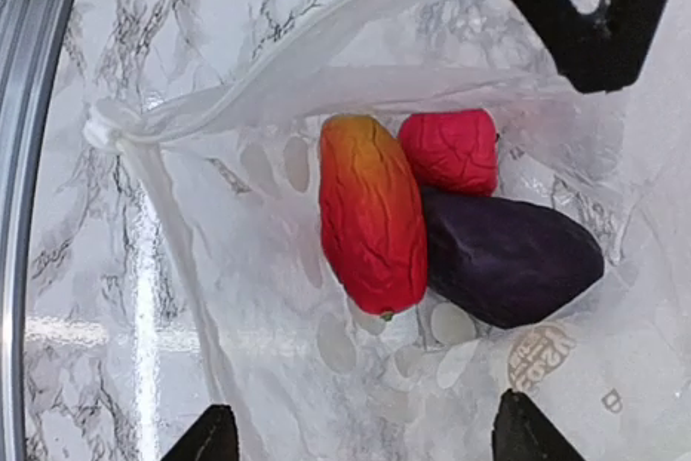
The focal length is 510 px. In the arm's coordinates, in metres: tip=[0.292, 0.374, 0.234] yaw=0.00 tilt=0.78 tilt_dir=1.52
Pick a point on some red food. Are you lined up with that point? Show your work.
Red food: pixel (451, 144)
Where the gripper would land if lowered vertically: (342, 366)
Error right in the image ≈ 0.061 m
Error up in the image ≈ 0.124 m
Image right, in the arm's axes = (cos(yaw), sin(yaw)) = (cos(0.00), sin(0.00)) = (1.000, 0.000)
Image up, in the arm's axes = (-sin(yaw), cos(yaw)) = (0.000, 1.000)
Move = error right · image right + error up · image up = 0.061 · (1.000, 0.000) + 0.124 · (0.000, 1.000) = (0.061, 0.124) m
Goal = tip + move = (0.292, 0.374) + (0.061, 0.124) = (0.353, 0.498) m
Distance to move = √(0.061² + 0.124²) = 0.138 m
Lined up (within 0.02 m)? 0.138 ≥ 0.02, so no
